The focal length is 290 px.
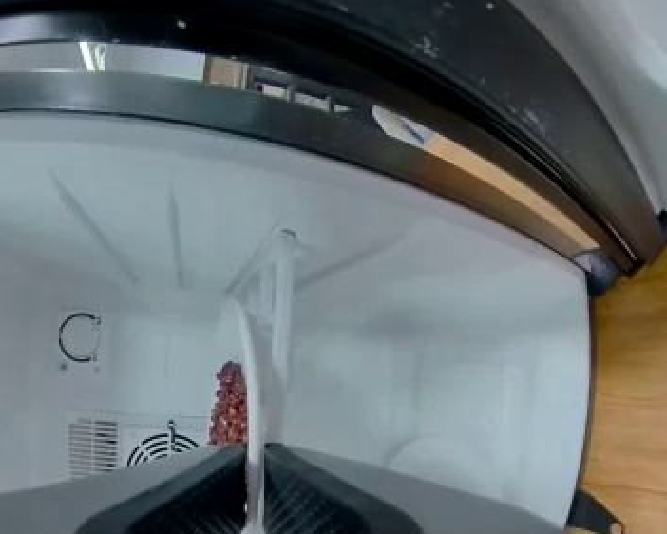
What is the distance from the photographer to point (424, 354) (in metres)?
0.31

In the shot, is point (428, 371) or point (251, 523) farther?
point (428, 371)

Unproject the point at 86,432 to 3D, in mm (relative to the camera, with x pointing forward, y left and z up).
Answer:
(167, 214, -146)

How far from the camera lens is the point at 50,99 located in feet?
0.17

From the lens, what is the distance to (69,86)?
0.06m

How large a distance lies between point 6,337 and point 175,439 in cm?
17.1

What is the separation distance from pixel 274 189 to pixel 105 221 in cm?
7.3

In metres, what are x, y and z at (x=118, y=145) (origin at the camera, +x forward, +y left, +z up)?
(0.063, 0.056, 0.036)

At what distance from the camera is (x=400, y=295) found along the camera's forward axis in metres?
0.22

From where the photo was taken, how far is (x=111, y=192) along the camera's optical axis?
7.9 centimetres

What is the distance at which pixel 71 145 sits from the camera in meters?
0.06

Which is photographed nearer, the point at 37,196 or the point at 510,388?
the point at 37,196

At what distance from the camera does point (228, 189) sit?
0.09m

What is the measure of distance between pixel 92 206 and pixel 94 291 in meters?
0.17

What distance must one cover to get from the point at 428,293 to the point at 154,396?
247mm

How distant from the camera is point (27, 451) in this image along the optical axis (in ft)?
0.40

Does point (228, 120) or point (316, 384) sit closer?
point (228, 120)

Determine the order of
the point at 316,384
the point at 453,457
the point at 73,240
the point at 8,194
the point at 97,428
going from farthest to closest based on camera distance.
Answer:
the point at 316,384
the point at 453,457
the point at 97,428
the point at 73,240
the point at 8,194

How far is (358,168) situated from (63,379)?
0.933 ft

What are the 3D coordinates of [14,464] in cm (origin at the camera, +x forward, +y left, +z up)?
(10.2, 24.3, -15.4)

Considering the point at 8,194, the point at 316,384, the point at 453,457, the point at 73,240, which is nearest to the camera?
the point at 8,194

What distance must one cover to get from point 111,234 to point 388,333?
0.30m

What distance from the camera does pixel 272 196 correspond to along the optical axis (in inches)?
3.79
